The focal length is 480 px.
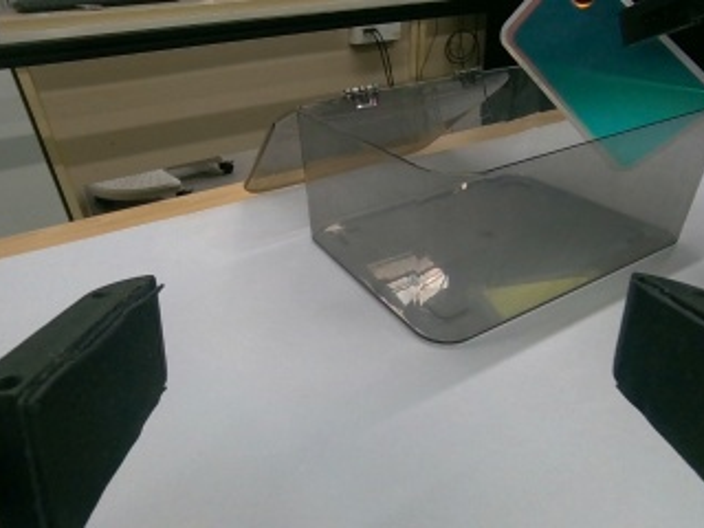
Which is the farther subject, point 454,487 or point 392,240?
point 392,240

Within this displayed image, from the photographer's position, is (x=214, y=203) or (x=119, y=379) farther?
(x=214, y=203)

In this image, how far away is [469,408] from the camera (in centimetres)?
22.1

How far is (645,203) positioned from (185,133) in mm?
1308

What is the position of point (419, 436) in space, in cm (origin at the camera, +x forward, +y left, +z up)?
(20.8, -2.9, -7.5)

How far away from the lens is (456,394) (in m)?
0.228

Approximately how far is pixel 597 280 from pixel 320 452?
0.680ft

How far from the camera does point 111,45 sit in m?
0.908

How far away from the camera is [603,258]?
29.4 cm

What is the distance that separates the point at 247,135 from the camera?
1.467 metres

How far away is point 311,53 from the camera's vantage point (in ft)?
4.725

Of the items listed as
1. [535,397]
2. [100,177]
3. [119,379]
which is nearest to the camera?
[119,379]

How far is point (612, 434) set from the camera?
0.206 m

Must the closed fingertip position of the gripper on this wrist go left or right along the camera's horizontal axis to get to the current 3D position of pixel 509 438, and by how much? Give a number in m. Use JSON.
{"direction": "right", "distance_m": 0.061}

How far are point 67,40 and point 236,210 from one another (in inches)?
28.73

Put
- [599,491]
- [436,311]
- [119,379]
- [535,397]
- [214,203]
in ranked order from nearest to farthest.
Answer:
[119,379], [599,491], [535,397], [436,311], [214,203]

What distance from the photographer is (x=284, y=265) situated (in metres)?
0.336

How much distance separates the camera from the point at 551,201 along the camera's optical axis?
0.240 metres

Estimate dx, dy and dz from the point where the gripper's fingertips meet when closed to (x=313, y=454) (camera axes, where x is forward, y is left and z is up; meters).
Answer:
(0.089, 0.023, -0.074)

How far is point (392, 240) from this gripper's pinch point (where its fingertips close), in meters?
0.144

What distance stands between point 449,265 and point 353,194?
0.254 feet

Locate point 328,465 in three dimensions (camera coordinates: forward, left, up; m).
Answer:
(0.198, 0.010, -0.084)

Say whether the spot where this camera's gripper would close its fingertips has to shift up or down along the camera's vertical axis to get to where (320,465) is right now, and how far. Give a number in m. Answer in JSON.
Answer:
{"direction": "down", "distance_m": 0.076}

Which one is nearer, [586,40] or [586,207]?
[586,207]

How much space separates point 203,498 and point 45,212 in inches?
51.76

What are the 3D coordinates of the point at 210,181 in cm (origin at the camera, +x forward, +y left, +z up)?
(203.6, 61.2, 35.5)

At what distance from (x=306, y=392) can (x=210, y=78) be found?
1297 millimetres
